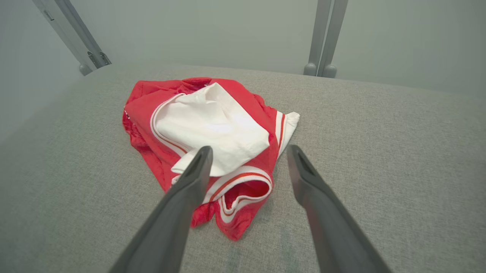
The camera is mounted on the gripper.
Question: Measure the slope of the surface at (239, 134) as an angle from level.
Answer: approximately 29°

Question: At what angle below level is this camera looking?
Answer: approximately 50°

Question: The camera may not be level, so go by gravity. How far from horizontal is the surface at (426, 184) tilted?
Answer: approximately 0°

